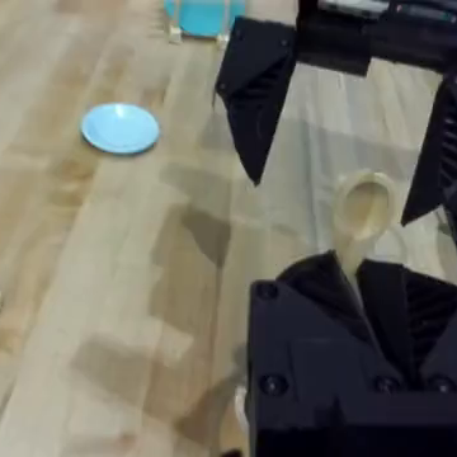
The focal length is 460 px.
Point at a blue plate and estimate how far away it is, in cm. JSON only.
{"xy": [119, 130], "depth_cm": 50.0}
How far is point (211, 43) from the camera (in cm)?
66.5
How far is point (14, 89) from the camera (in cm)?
51.9
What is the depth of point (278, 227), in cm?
45.7
